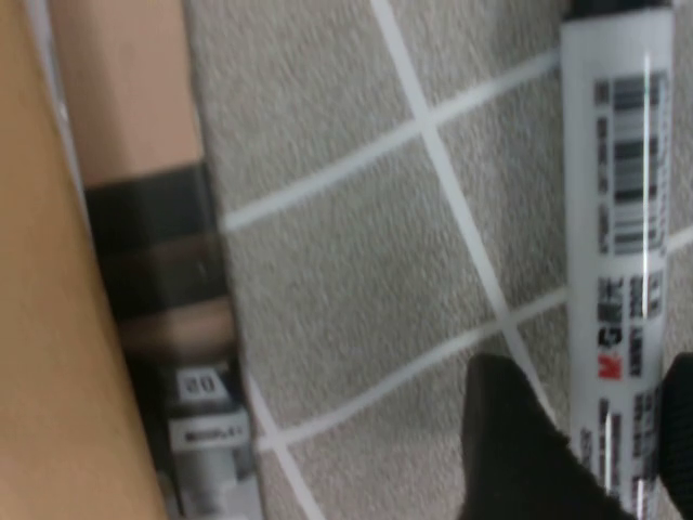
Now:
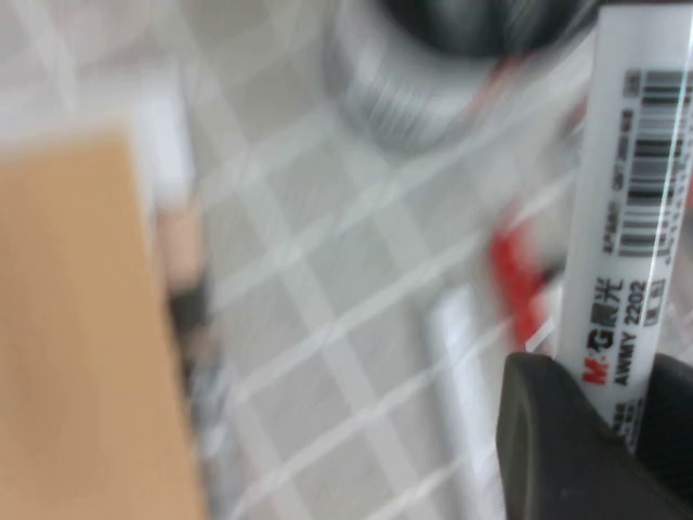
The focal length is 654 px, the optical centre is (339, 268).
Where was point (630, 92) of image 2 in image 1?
moved
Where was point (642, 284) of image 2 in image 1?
moved
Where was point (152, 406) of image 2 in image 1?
[79, 436]
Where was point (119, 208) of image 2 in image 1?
out of view
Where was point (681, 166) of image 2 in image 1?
moved
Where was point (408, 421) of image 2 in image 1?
hidden
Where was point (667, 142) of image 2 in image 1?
moved
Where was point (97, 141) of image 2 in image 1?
out of view
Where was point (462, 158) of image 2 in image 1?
out of view
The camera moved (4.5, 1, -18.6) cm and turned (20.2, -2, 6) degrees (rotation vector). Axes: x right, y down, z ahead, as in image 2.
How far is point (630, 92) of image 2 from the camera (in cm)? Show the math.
Same point in image 1: it moved, so can't triangulate
Depth: about 9.0 cm
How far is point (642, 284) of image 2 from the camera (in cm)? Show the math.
Same point in image 1: it moved, so can't triangulate
Depth: about 9.7 cm
